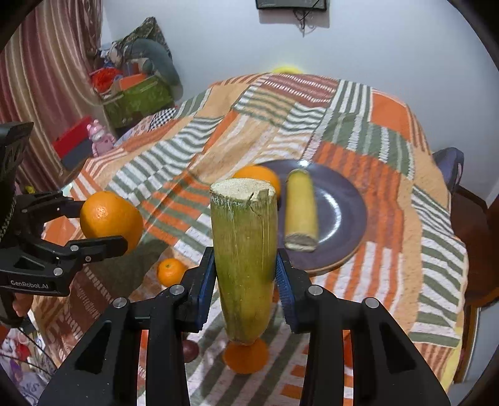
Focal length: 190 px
Q1. If the image were flipped vertically, which would be further left, the tangerine at 171,272 or the yellow stalk at 301,209?
A1. the tangerine

Q2. To set a cup at the far left of the pair in the image, next to which object should it go, the green stalk at 245,250 or the large orange at 111,219?
A2. the large orange

Q3. In a depth map coloured red for near and blue for far, would the green stalk at 245,250 be redder than the yellow stalk at 301,209?
A3. yes

Q4. If this photo were rotated 180 degrees, would the large orange at 111,219 end up right of centre?
A4. yes

Q5. Compared with the spot now at the image centre, does the green box at 137,100 slip out of the picture earlier or later when the camera turns left?
A5. later

